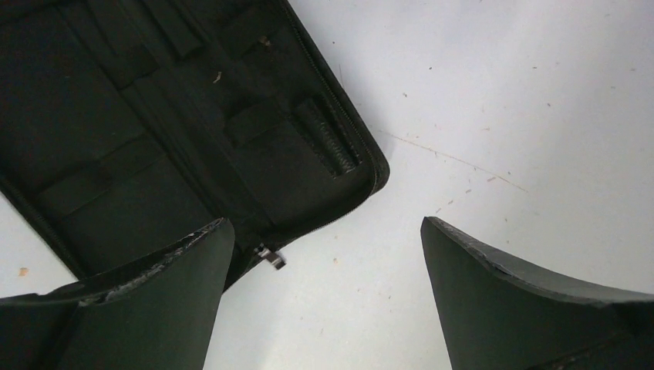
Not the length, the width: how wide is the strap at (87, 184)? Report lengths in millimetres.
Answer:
19
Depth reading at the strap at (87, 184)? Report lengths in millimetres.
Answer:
219
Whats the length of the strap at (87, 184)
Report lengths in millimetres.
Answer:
84
